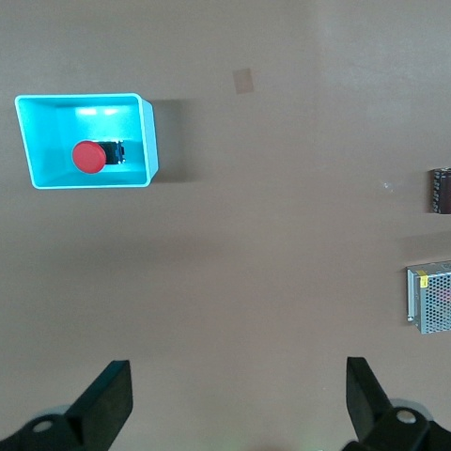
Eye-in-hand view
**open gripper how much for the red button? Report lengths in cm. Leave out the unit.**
3.7

